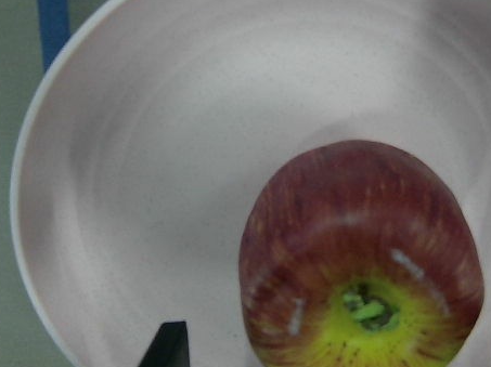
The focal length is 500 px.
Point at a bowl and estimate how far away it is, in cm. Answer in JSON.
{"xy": [275, 43], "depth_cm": 16.8}
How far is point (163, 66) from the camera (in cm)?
16.6
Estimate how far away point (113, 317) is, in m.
0.194
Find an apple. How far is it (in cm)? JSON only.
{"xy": [362, 279], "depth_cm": 12.7}
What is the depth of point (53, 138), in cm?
16.1
